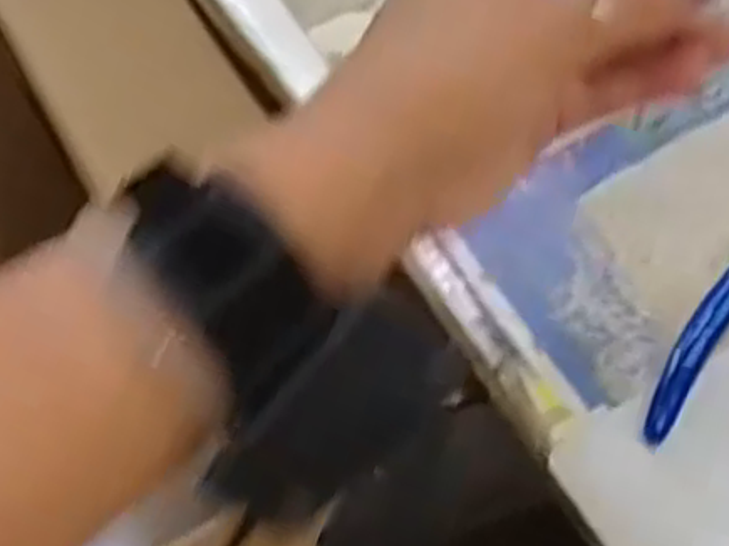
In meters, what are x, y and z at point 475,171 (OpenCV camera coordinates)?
(0.031, -0.028, 0.310)

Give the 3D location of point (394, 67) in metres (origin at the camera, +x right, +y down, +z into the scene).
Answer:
(0.008, -0.053, 0.295)

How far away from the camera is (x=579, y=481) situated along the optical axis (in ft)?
1.237

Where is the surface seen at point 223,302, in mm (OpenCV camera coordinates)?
(-35, 7, 284)

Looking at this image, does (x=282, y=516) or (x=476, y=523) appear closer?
(x=282, y=516)

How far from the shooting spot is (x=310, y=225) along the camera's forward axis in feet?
0.960

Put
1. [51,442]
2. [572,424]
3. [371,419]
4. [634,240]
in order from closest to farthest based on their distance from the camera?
1. [51,442]
2. [572,424]
3. [634,240]
4. [371,419]

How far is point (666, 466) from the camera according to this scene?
0.376m

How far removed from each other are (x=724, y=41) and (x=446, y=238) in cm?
13.2

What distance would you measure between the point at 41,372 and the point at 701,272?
0.255m

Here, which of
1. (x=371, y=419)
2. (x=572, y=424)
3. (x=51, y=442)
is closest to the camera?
(x=51, y=442)

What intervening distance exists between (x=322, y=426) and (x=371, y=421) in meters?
0.489

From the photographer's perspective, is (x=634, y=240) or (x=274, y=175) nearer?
(x=274, y=175)

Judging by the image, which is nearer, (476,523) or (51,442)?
(51,442)

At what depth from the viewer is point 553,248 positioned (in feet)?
1.404

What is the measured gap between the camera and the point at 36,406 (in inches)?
10.45

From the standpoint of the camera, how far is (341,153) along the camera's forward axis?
0.951 ft

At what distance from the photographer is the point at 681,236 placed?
42.8 centimetres

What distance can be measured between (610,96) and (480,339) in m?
0.109

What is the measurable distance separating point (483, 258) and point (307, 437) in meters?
0.154

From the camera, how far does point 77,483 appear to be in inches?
10.97

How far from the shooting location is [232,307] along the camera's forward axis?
28.4 cm
